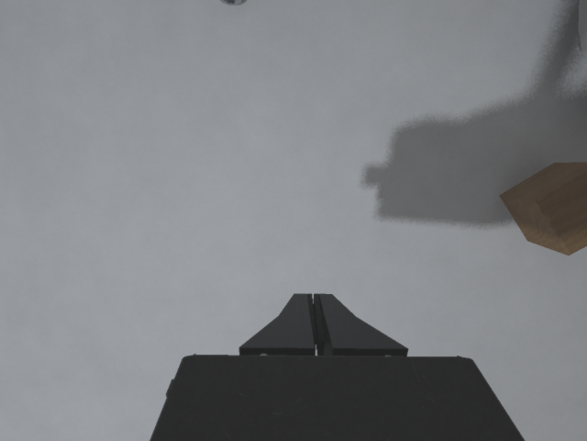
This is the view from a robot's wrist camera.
Say whether the cube at pixel (552, 207) is less than 0.3 m from the pincer tips. Format: JSON
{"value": true}
Report the spot at pixel (11, 149)'s offset above or below the gripper's aim line in the gripper frame. Report lengths in m. Format: JSON Count up as positive.
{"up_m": 0.039}
how far forward along the gripper's pointing direction is the spot at pixel (11, 149) relative to the finger tips
Report lengths in m. Format: JSON
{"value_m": 0.134}
How much do the fingers need to go left or right to get in line with the spot at pixel (11, 149) (m)? Format: JSON Positive means right.
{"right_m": -0.232}
